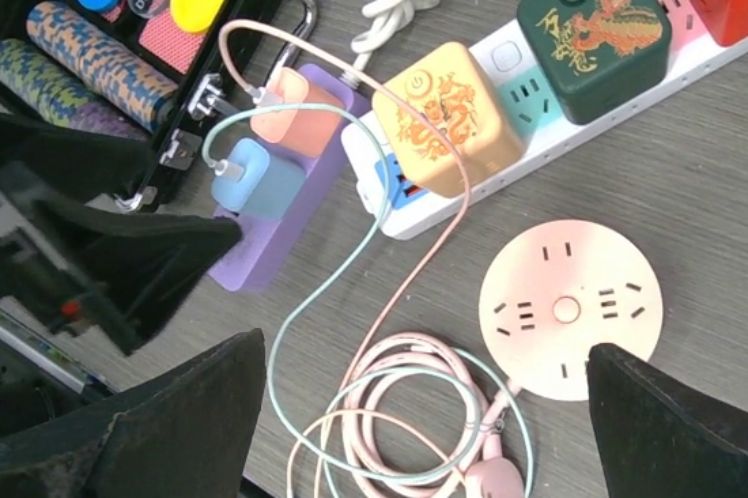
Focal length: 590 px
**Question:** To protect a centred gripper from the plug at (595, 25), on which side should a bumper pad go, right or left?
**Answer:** right

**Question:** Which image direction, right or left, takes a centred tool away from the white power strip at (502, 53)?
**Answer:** left

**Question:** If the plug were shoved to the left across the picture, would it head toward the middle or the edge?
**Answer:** the middle

